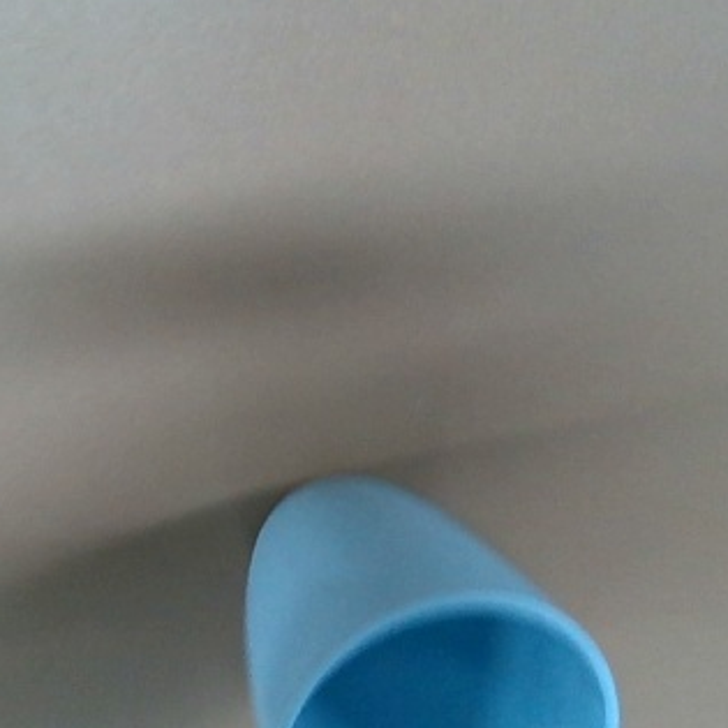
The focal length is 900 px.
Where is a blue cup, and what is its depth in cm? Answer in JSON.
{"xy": [511, 673], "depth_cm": 24.2}
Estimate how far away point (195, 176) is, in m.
0.243
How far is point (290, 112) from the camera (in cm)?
24.1
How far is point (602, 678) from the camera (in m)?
0.205
